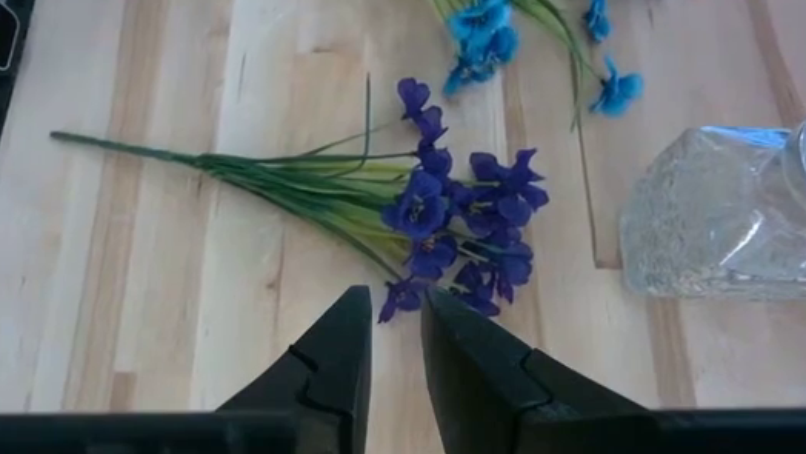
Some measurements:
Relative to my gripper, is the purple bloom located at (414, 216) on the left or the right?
Right.

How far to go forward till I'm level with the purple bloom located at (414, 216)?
125 mm ahead.

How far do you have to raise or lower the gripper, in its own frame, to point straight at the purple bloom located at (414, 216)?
Shift 21 mm down.

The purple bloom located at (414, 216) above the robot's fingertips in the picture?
Yes.

